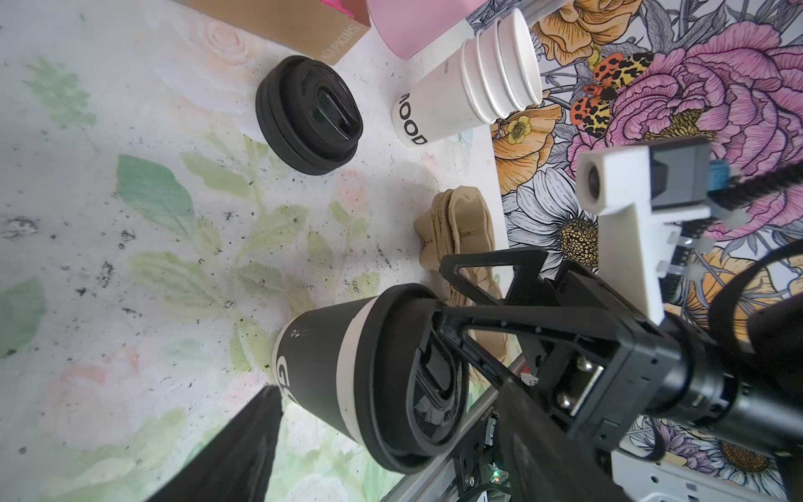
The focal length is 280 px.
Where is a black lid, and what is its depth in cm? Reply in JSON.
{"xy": [308, 113], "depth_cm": 21.5}
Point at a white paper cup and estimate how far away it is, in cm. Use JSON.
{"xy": [520, 61], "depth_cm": 25.9}
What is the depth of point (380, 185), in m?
0.329
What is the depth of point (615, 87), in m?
0.579
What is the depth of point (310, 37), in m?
0.253
